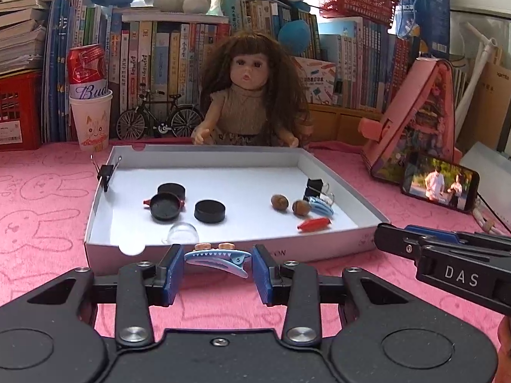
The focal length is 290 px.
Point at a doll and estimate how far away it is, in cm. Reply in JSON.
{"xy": [252, 92], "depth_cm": 46.9}
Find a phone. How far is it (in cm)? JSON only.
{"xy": [433, 180], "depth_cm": 40.3}
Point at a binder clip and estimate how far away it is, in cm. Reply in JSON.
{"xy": [103, 171], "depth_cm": 31.1}
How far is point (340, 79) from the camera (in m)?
0.583
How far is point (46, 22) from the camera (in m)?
0.405
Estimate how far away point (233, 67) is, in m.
0.454
